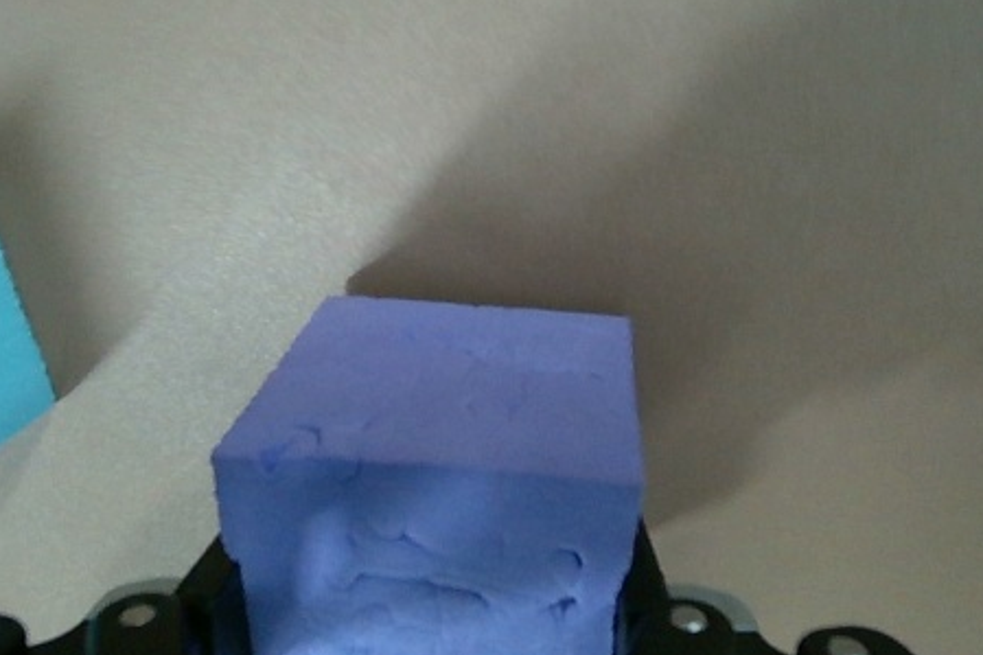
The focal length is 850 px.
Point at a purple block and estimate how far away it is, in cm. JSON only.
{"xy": [430, 472], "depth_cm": 11.9}
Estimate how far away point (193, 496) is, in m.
0.206
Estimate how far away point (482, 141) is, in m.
0.170
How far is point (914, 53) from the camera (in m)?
0.153
